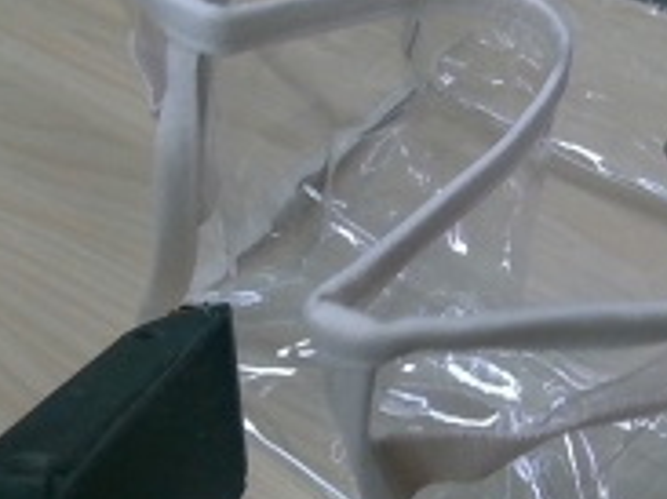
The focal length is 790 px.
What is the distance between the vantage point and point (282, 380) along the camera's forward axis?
33.0 centimetres

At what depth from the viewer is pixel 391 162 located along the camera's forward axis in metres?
0.390

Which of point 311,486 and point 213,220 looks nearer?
point 311,486

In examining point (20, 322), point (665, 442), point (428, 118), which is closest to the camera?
point (665, 442)

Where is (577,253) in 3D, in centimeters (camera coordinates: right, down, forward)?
(10.8, 0.1, 33.8)

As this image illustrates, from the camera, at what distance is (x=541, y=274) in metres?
0.335

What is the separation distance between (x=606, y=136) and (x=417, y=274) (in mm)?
121

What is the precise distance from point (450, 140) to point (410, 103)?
3.3cm

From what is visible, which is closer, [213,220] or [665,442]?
[665,442]

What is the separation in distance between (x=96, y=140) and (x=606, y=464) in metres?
0.298

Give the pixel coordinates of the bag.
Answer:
(530, 329)

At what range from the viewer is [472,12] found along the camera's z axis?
1.449 feet

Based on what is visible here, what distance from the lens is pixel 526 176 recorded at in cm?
36.7

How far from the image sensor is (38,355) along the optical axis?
14.24 inches

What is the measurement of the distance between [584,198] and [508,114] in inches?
2.60

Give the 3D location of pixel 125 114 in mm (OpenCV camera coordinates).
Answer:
(-103, -69, 441)

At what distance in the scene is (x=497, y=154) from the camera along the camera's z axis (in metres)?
0.366

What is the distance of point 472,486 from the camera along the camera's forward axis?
11.32 inches
